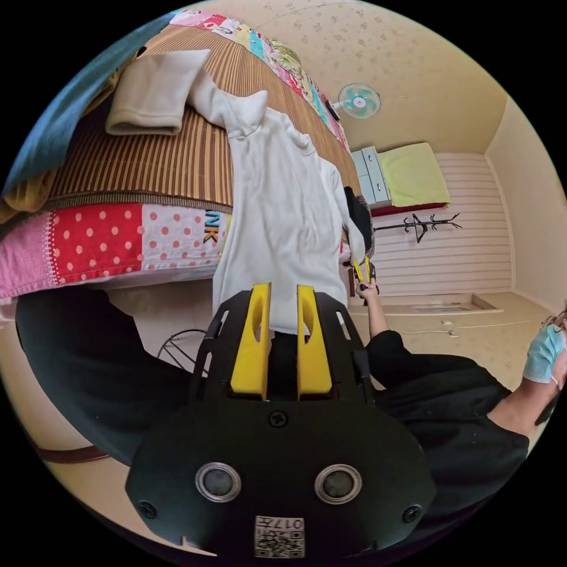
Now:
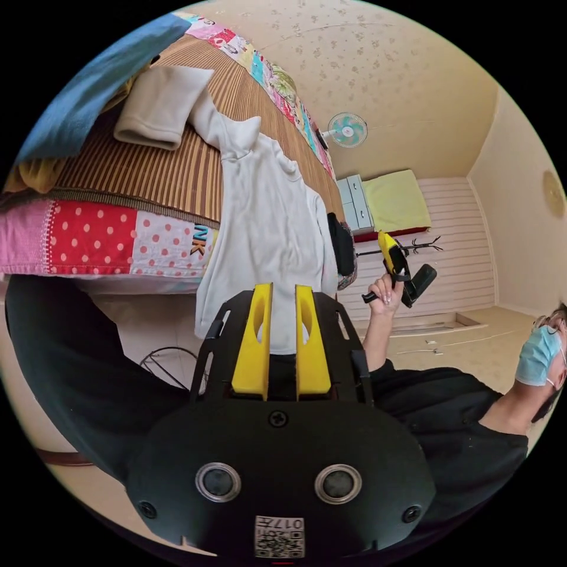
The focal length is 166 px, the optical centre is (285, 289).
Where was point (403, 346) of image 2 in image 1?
[420, 325]
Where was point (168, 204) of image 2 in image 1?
[175, 192]
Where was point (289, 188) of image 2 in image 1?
[303, 162]
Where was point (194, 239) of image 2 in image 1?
[206, 226]
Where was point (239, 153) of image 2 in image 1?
[247, 130]
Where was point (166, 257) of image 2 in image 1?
[178, 249]
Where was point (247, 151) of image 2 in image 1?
[255, 127]
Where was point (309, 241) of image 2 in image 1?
[326, 218]
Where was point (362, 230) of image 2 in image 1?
[380, 203]
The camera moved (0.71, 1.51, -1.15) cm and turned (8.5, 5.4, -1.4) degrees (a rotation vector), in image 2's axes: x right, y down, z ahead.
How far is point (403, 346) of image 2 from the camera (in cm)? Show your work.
Same point in image 1: (420, 325)
Lens distortion: too large to triangulate
Estimated depth ~ 135.4 cm
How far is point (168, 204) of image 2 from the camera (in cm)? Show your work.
Same point in image 1: (175, 192)
Lens distortion: too large to triangulate
Estimated depth ~ 17.9 cm
